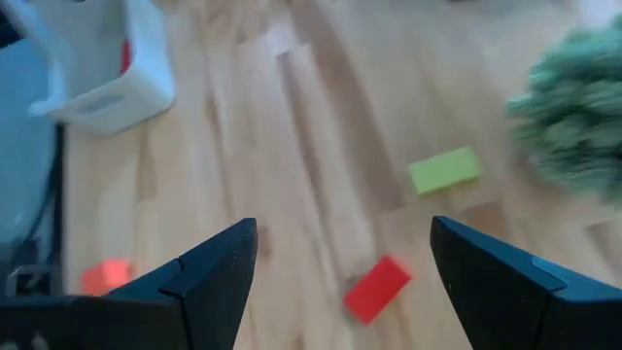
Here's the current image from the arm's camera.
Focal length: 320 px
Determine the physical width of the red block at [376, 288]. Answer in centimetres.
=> Maybe 3.0 cm.
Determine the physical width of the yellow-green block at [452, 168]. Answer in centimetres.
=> Maybe 3.0 cm.
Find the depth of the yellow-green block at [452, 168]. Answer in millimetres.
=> I'd say 298 mm.
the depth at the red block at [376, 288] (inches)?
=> The red block at [376, 288] sits about 11.1 in away.
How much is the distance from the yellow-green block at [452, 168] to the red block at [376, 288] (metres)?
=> 0.132 m or so.
